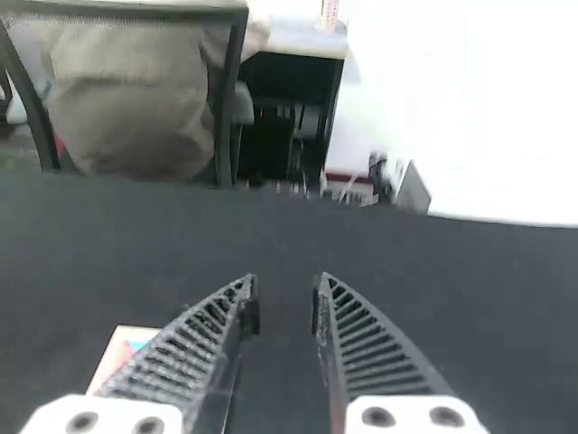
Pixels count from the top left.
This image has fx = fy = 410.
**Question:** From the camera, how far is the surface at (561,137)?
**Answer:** About 1184 millimetres from the camera.

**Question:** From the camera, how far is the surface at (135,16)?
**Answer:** About 660 millimetres from the camera.

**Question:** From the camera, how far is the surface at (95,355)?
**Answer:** About 374 millimetres from the camera.

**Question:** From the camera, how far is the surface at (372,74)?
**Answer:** About 1528 millimetres from the camera.

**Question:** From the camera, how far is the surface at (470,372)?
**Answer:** About 381 millimetres from the camera.

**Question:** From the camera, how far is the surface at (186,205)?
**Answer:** About 548 millimetres from the camera.

